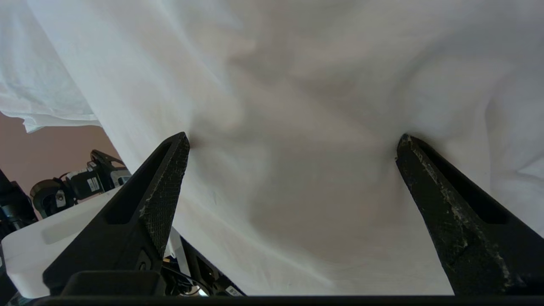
[INFO] pixel column 511, row 205-pixel column 90, row 182 closer to camera: pixel column 511, row 205
[INFO] depth of pixel column 62, row 120: 47.8 cm
[INFO] nearer the camera, pixel column 38, row 239 or pixel column 45, row 50: pixel column 45, row 50
[INFO] nearer item, pixel column 55, row 74 vs pixel column 174, row 261: pixel column 55, row 74
[INFO] point-to-point distance pixel column 511, row 205–pixel column 62, row 120: 60.4 cm
